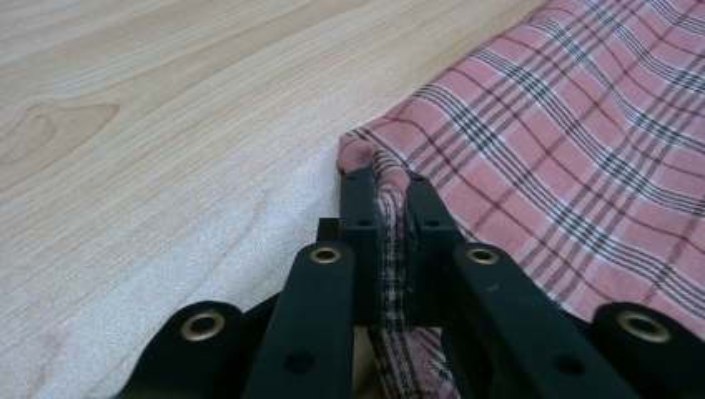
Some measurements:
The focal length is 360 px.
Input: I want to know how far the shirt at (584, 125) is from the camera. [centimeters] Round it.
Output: around 13 centimeters
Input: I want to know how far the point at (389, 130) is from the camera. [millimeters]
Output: around 107 millimeters
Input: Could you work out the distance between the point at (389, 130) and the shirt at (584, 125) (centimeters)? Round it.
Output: around 8 centimeters
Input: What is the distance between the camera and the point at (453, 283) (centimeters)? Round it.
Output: around 7 centimeters
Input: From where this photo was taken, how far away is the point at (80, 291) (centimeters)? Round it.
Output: around 10 centimeters
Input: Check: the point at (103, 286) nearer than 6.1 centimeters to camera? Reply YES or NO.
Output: NO
